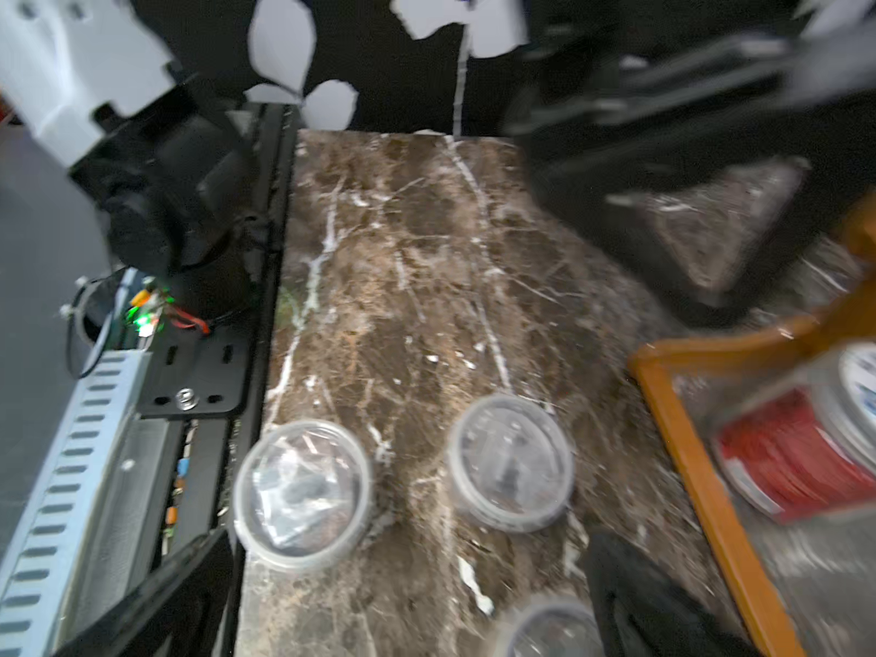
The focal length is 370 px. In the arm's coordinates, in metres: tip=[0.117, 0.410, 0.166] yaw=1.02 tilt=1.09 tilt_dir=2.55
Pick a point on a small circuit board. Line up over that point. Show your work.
Small circuit board: at (144, 318)
Spot straight below the gripper: (385, 591)
Gap right in the image ≈ -0.200 m
Gap up in the image ≈ 0.168 m
Image right, in the arm's axes = (cos(yaw), sin(yaw)) = (cos(1.02), sin(1.02)) = (0.523, 0.852)
Image up, in the arm's axes = (-sin(yaw), cos(yaw)) = (-0.852, 0.523)
Move = gap right * image right + gap up * image up = -0.200 * (0.523, 0.852) + 0.168 * (-0.852, 0.523) = (-0.248, -0.083) m
Target = tip + move = (0.117, 0.410) + (-0.248, -0.083) = (-0.131, 0.327) m
Length of the move = sqrt((-0.248)^2 + (-0.083)^2) = 0.262 m
Lined up before moving (within 0.02 m)? 0.262 >= 0.02, so no
